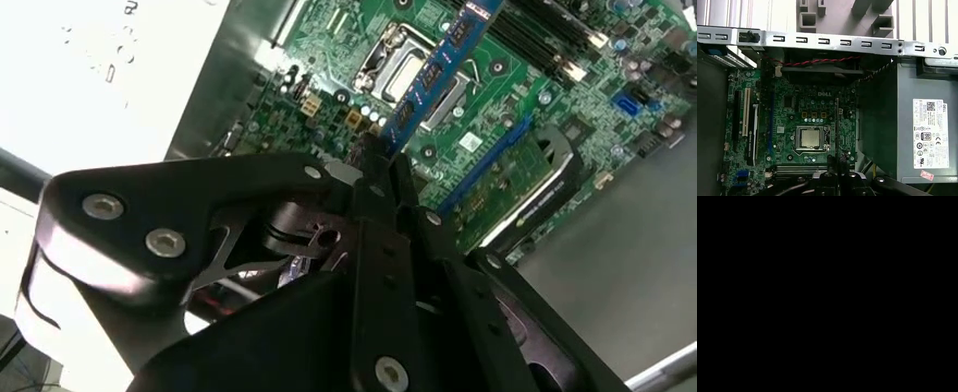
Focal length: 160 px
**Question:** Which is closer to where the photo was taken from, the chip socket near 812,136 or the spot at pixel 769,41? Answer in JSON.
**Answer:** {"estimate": "spot at pixel 769,41"}

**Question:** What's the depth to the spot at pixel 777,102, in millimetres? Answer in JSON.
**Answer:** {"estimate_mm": 308}

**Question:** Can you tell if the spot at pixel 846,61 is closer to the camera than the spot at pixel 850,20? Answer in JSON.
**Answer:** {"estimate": true}

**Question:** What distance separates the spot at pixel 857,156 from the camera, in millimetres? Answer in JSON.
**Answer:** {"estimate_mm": 326}

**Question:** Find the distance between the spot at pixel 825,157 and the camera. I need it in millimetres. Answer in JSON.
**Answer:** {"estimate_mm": 310}

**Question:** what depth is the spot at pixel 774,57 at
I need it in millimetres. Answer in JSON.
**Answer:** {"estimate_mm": 193}

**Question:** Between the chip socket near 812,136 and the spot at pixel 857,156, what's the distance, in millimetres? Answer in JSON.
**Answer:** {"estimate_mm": 102}

